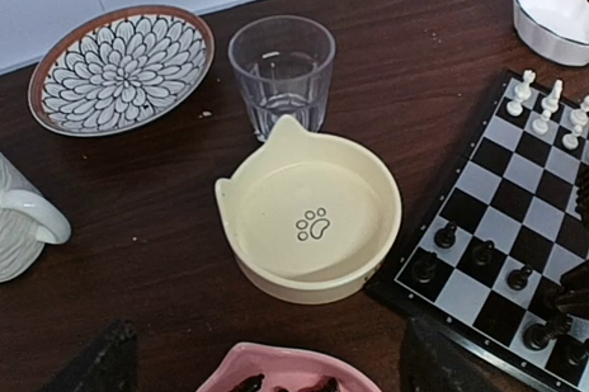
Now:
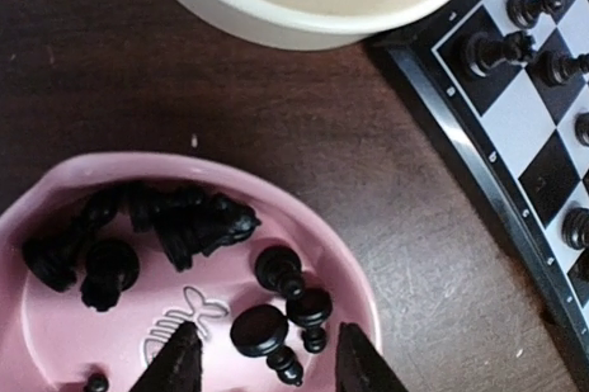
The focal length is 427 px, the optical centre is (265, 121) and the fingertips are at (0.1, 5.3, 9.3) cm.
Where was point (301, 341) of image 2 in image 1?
out of view
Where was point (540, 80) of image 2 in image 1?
[468, 269]
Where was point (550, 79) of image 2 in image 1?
[475, 265]
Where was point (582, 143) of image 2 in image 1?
[516, 290]
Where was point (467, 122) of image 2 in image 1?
[427, 308]
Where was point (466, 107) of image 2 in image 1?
[423, 300]
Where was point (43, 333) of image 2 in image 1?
out of view
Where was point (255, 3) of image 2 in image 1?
[303, 284]
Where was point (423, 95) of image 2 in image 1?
[398, 304]
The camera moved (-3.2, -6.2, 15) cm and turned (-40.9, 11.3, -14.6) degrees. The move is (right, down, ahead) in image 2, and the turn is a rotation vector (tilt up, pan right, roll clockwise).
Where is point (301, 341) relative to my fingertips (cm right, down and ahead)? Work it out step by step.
Same point in image 1: out of view, so can't triangulate
Depth by eye: about 13.9 cm
Right of the camera: about 1.3 cm
Down from the camera: about 7.9 cm
Offset = (right, down, depth) - fingertips = (1.3, 7.9, 13.9) - (0.1, 5.3, 9.3) = (1.2, 2.6, 4.6) cm
Between the fingers? no
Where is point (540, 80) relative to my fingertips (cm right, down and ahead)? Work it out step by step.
Same point in image 1: (468, 269)
Lens distortion: too large to triangulate
Depth by eye: about 15.2 cm
Right of the camera: about 11.4 cm
Down from the camera: about -1.7 cm
Offset = (right, down, depth) - fingertips = (11.4, -1.7, 15.2) - (0.1, 5.3, 9.3) = (11.3, -7.0, 5.9) cm
Between the fingers? no
